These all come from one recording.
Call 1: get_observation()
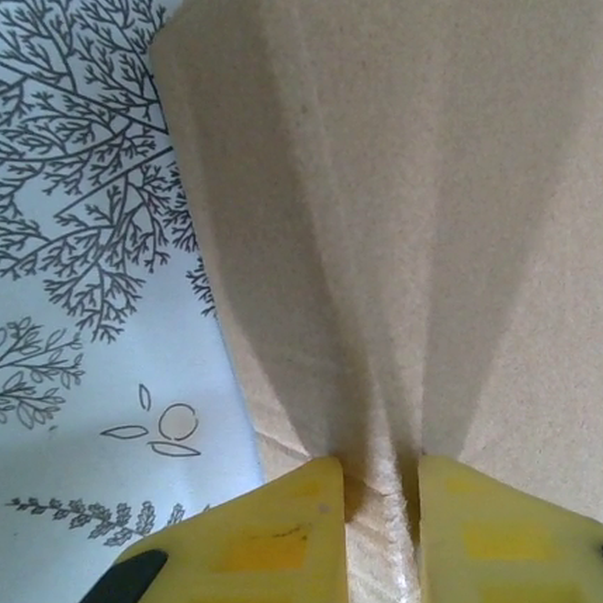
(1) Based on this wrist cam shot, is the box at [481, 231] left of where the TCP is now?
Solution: No.
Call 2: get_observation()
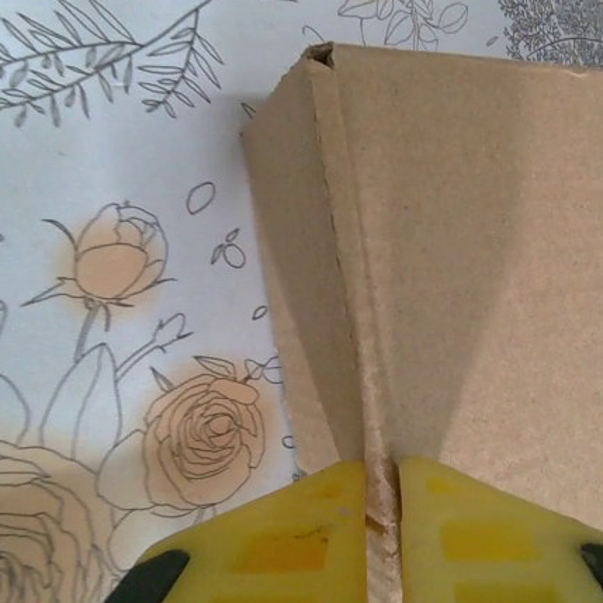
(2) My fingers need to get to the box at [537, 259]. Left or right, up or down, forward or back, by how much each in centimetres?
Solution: Right: 3.2 cm, up: 2.8 cm, forward: 3.5 cm.
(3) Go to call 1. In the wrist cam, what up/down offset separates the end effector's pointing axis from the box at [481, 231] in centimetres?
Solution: Up: 3.9 cm.
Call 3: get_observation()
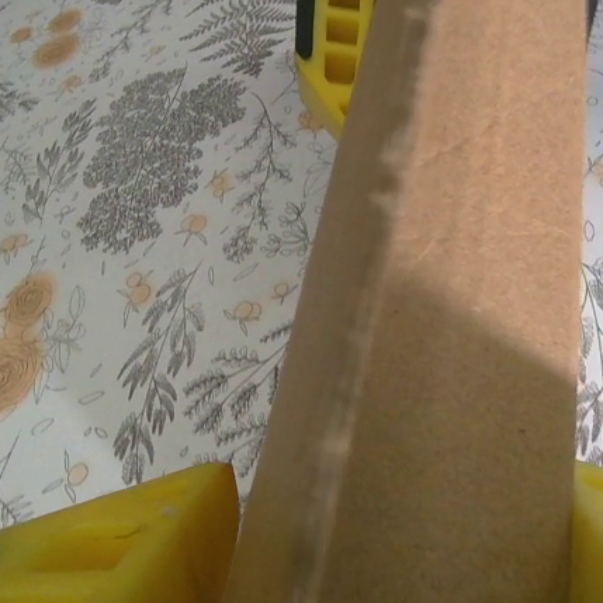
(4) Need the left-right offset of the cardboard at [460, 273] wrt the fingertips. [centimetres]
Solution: Right: 1.1 cm.
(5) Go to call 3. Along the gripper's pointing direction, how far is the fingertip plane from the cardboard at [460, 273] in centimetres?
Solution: 0.5 cm.
